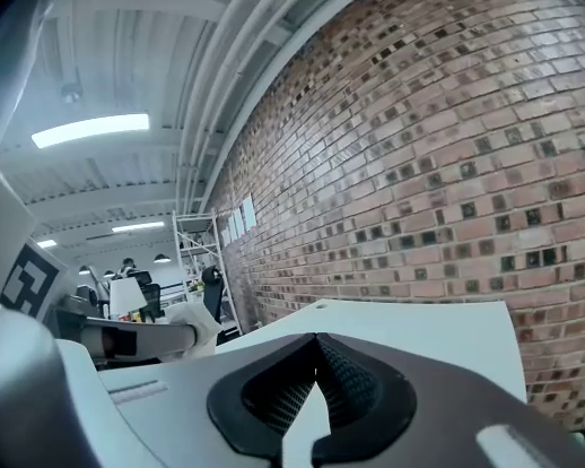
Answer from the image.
- What's the depth to the table at column 427, row 339?
- Depth: 0.29 metres.
- What's the range from the camera to pixel column 265, row 124?
- Maybe 1.25 metres.
- camera distance: pixel column 211, row 105 less than pixel column 402, row 273? Reply YES or NO.
- NO
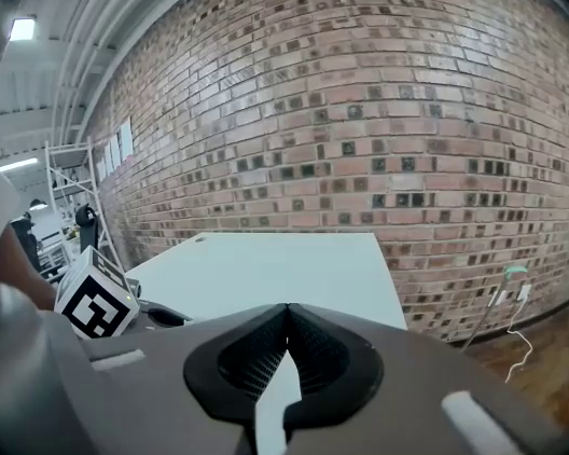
- What's the depth to the brick wall at column 372, row 115?
- Depth: 0.41 metres.
- What's the range from the camera to pixel column 191, row 205?
- Maybe 0.79 metres.
- camera distance: pixel column 183, row 132 less than pixel column 319, row 259? Reply YES or NO.
- NO
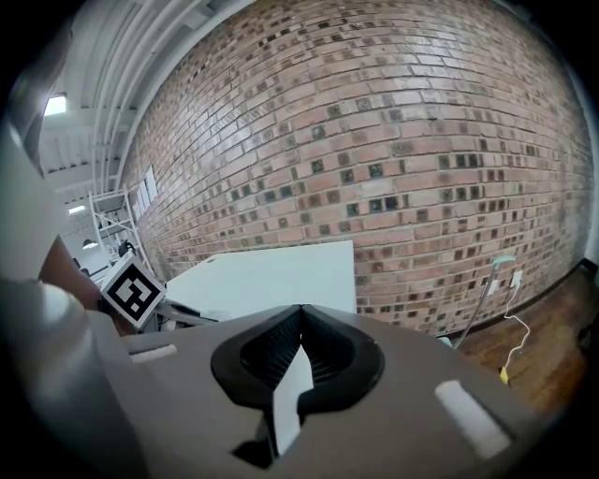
- What's the depth to the table at column 272, row 276?
- Depth: 0.41 metres.
- What's the range from the camera to pixel column 403, row 215?
- Maybe 0.43 metres.
- camera distance: pixel column 253, row 122 less than pixel column 179, row 234? Reply YES or NO.
- YES
